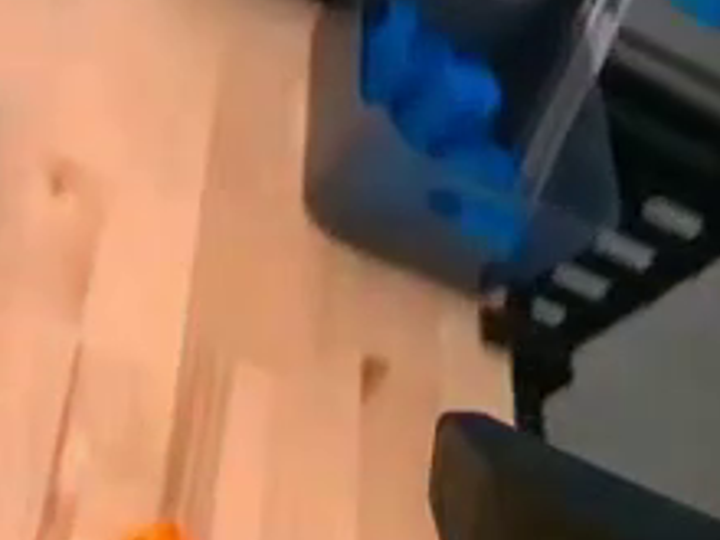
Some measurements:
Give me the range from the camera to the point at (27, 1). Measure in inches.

21.0 inches

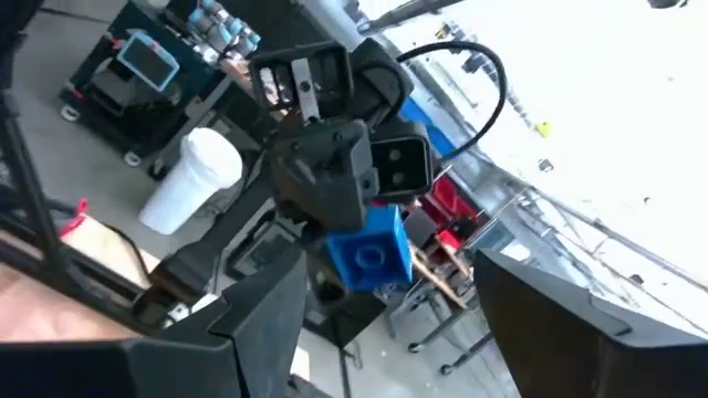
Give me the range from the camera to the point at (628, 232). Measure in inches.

143.8 inches

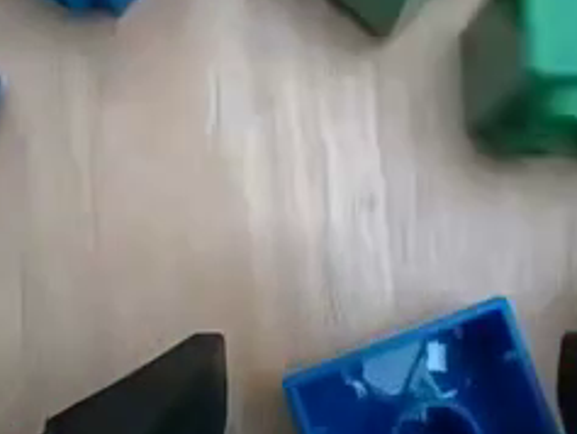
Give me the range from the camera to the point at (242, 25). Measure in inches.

5.1 inches

